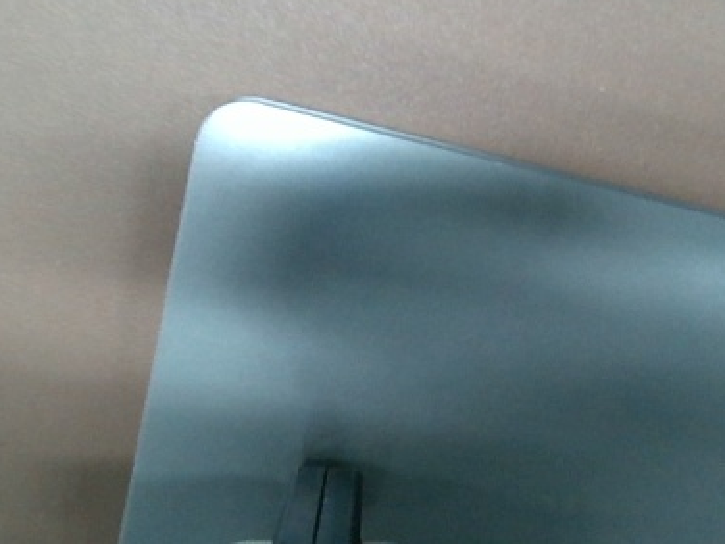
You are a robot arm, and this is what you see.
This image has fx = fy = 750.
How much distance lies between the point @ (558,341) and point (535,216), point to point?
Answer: 1.1in
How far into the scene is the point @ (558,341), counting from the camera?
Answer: 6.5in
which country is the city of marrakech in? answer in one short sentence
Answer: marrakech is in morocco.
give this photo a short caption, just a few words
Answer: shiny rounded panel on a tan surface
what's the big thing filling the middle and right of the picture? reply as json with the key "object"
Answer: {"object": "flat blue-grey metallic panel with a rounded corner"}
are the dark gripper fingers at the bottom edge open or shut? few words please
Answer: shut, pressed together
